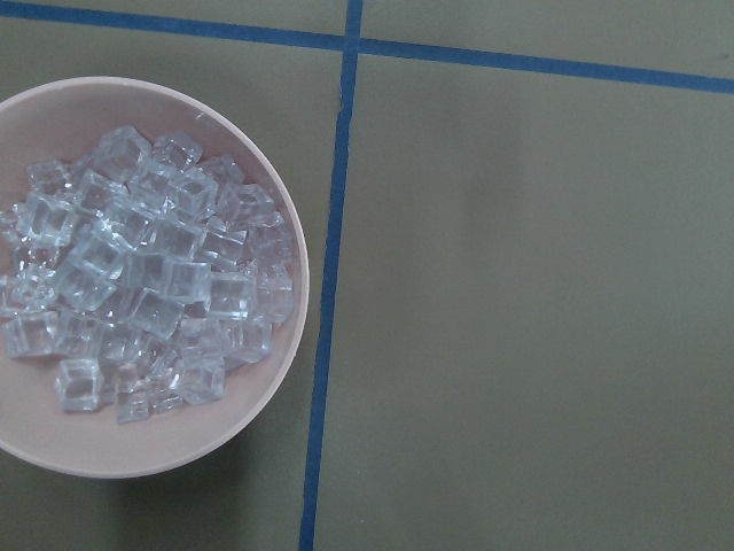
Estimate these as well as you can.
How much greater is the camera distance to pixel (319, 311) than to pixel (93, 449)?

about 76 millimeters

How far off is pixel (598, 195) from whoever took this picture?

about 374 millimeters

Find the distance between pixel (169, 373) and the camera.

about 322 millimeters

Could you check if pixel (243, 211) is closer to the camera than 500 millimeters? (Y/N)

Y

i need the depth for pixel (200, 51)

about 356 millimeters

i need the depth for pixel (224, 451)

about 371 millimeters

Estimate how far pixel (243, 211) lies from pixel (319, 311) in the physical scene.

about 94 millimeters

